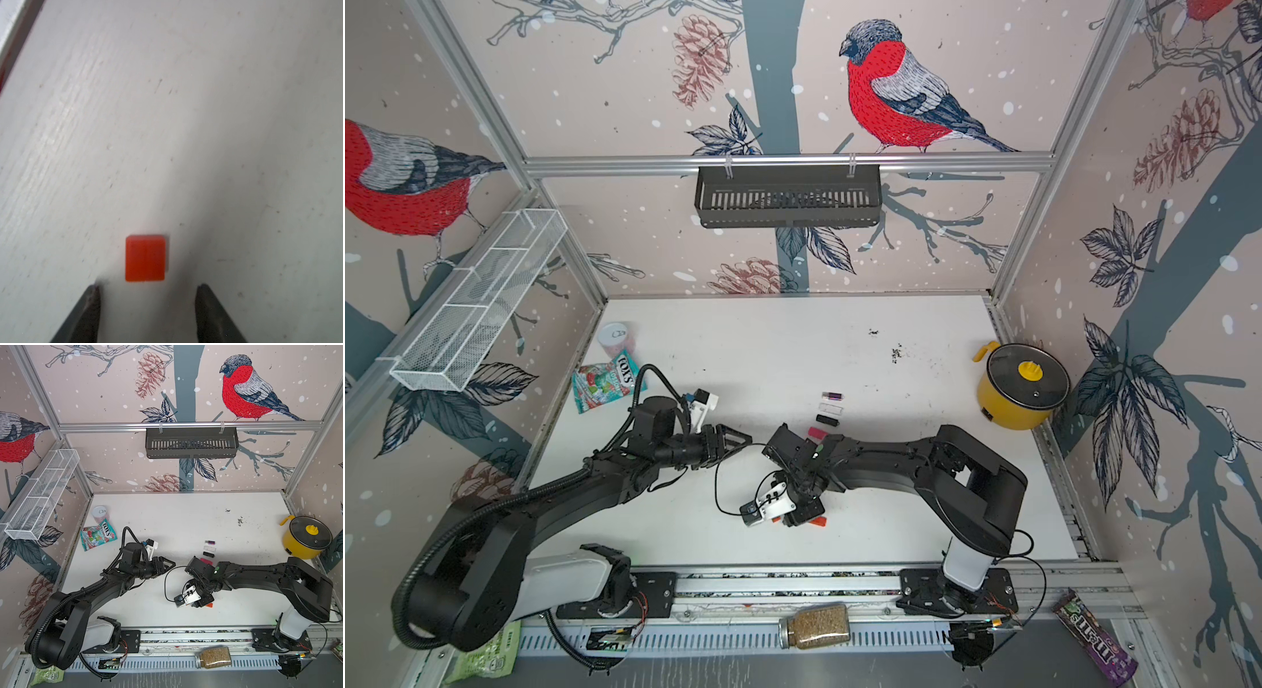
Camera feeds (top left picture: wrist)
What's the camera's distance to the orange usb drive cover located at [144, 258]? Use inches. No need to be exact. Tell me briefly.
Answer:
From the lens, the orange usb drive cover located at [144, 258] is about 4 in away.
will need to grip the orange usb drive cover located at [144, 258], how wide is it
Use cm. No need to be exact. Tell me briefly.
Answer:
The breadth of the orange usb drive cover located at [144, 258] is about 2 cm.
